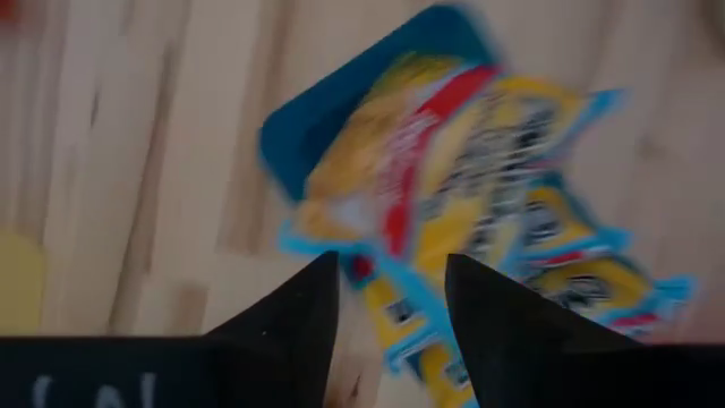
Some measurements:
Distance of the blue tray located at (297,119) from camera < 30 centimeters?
Yes.
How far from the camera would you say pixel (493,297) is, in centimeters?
Approximately 7.6 centimeters.
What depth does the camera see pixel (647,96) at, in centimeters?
Approximately 25.5 centimeters.
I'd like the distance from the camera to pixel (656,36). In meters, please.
Approximately 0.248 meters.
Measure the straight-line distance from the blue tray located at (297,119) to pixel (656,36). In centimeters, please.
Approximately 25.1 centimeters.
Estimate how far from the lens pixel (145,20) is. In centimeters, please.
Approximately 22.3 centimeters.
